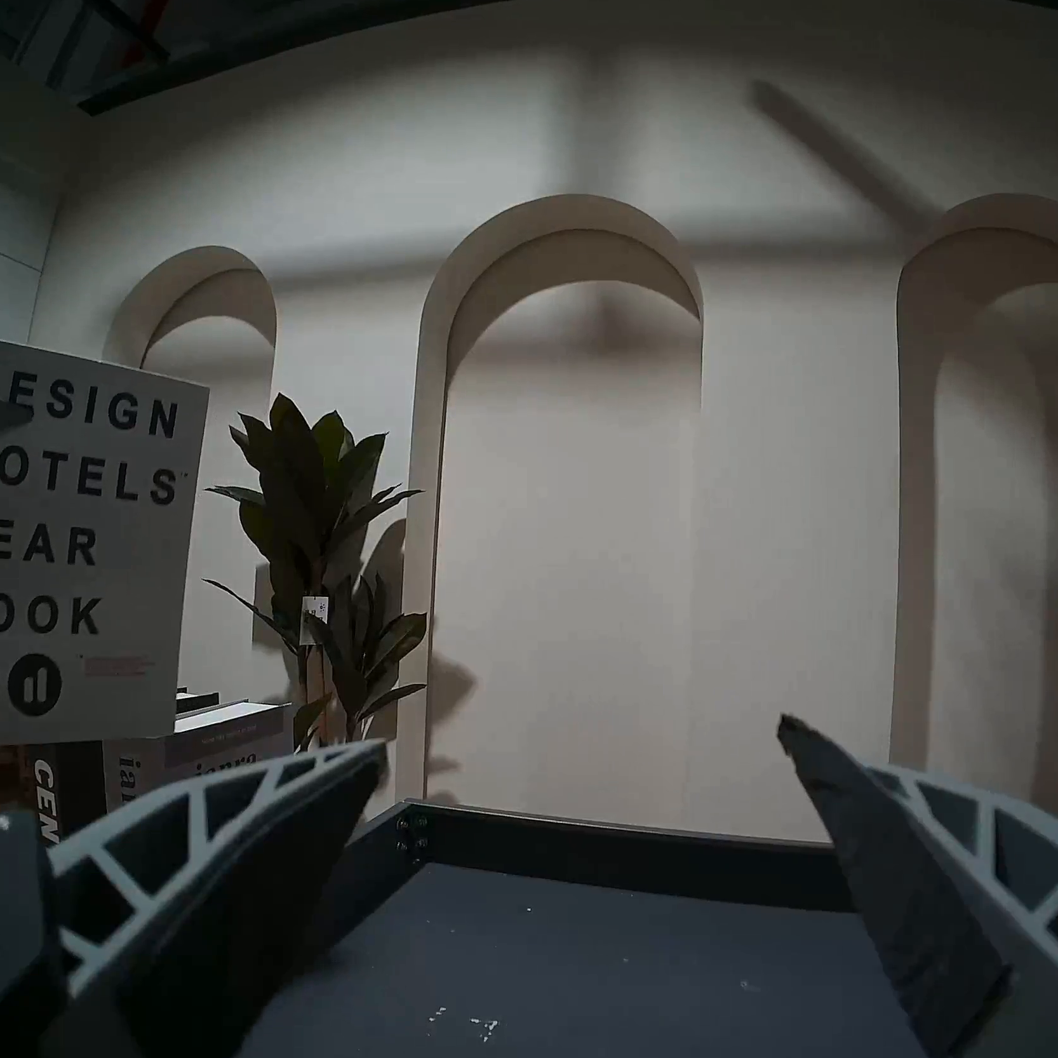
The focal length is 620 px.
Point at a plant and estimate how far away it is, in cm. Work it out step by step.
Location: (313, 507)
Edges: (302, 415), (323, 715)
Size in pixels = sqrt((323 - 302)^2 + (715 - 415)^2) = 301 px
True size ≈ 73.7 cm
Distance = focal length * true size / size in pixels = 620 * 73.7 / 301 = 151.8 cm
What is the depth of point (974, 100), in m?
1.452
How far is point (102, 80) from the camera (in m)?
1.983
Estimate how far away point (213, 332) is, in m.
2.068
